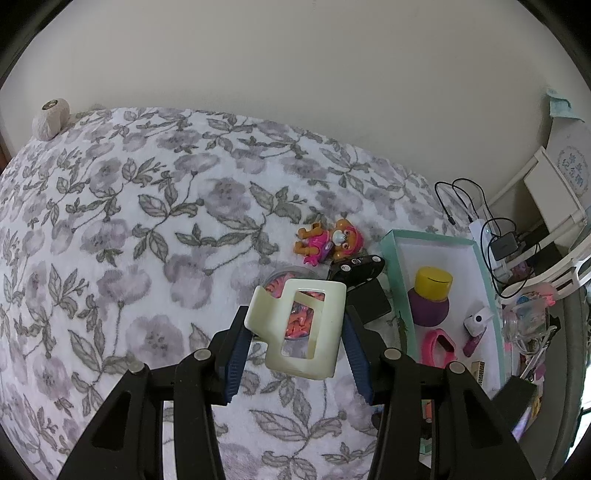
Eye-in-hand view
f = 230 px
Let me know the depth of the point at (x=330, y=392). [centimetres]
19 cm
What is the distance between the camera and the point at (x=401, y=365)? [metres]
0.07 m
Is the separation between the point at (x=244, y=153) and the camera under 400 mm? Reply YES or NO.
YES
